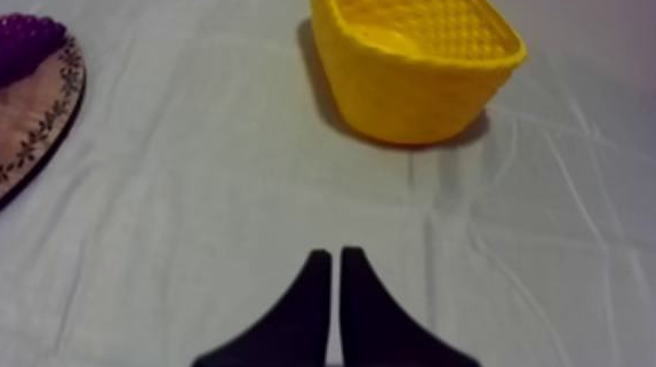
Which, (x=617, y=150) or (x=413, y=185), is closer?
(x=413, y=185)

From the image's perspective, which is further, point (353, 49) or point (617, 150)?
point (617, 150)

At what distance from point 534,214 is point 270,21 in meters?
0.35

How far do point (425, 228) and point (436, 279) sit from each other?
0.148ft

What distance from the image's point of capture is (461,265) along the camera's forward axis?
0.32m

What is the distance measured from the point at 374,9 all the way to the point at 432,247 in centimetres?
30.1

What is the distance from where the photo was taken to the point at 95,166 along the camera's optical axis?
31.1 cm

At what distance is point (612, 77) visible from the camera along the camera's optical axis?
0.62m

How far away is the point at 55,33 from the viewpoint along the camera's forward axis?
357mm

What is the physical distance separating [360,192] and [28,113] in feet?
0.97

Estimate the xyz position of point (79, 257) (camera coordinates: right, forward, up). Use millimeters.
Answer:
(-168, 263, -50)

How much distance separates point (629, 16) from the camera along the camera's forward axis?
1.811 ft

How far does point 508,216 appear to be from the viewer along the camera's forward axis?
14.43 inches

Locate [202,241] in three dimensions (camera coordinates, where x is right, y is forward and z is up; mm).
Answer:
(-85, 293, -40)

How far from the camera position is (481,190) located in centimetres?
37.9

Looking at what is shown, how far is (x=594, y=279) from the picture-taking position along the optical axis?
339 millimetres

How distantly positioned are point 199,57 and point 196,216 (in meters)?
0.19

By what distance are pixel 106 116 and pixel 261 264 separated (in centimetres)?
19.1

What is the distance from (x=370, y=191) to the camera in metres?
0.35

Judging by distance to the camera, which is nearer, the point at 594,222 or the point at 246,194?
the point at 246,194

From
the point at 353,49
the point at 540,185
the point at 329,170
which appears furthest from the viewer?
the point at 540,185

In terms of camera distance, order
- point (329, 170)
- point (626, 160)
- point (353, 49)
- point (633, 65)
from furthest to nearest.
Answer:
point (633, 65) > point (626, 160) > point (329, 170) > point (353, 49)

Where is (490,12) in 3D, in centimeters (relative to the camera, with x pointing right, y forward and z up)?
(16.1, 39.9, 17.2)
